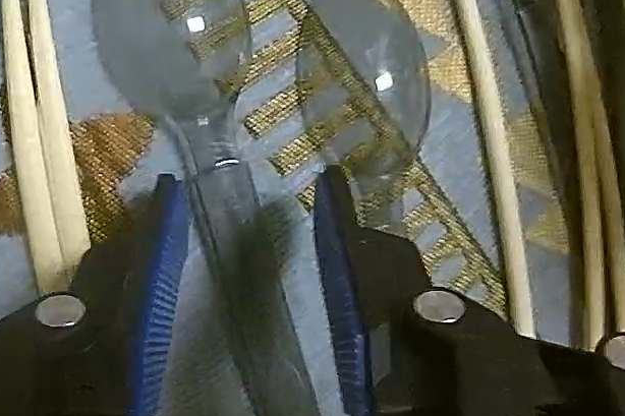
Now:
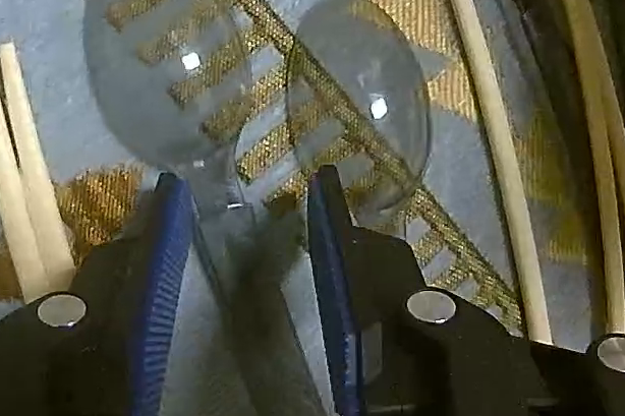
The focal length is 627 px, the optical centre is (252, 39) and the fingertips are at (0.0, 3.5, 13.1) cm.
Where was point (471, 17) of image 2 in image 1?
[472, 7]
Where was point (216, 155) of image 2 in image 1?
[225, 110]
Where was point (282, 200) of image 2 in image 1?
[287, 157]
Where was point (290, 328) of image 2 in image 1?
[284, 290]
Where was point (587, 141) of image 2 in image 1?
[573, 137]
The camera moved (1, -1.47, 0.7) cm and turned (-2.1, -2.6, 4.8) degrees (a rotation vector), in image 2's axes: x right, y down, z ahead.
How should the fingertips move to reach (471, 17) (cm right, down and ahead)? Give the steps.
In image 1: (472, 7)
Lens distortion: small
Without the rotation = (472, 7) rotated by (2.1, 2.6, -4.8) degrees = (501, -37)
Parallax in y = -37 - 17 = -54 px
Pixels from centre = -37 - 39 = -76 px
Depth = (focal length · move down - pixels from centre · move ahead) / parallax = (627 · (-1.47) - (-76) · 0.7) / (-54) = (-921.69 - (-53.2)) / (-54) = -868.49 / (-54) = 16.1 cm
Right of the camera ≈ 5.9 cm
Down from the camera ≈ -0.6 cm
Offset = (right, down, depth) - fingertips = (5.9, -0.6, 16.1) - (0.0, 3.5, 13.1) = (5.9, -4.1, 3.0) cm
Between the fingers? no
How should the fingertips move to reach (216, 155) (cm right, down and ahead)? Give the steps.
In image 1: (225, 110)
Lens distortion: small
Without the rotation = (225, 110) rotated by (2.1, 2.6, -4.8) degrees = (259, 88)
Parallax in y = 88 - 155 = -67 px
Pixels from centre = 88 - 39 = 49 px
Depth = (focal length · move down - pixels from centre · move ahead) / parallax = (627 · (-1.47) - 49 · 0.7) / (-67) = (-921.69 - 34.3) / (-67) = -955.99 / (-67) = 14.3 cm
Right of the camera = (x - centre x) · depth / focal length = (216 - 252) · 14.3 / 627 = -0.8 cm
Down from the camera = (y - centre y) · depth / focal length = (155 - 39) · 14.3 / 627 = 2.6 cm
Offset = (right, down, depth) - fingertips = (-0.8, 2.6, 14.3) - (0.0, 3.5, 13.1) = (-0.8, -0.9, 1.2) cm
Between the fingers? maybe
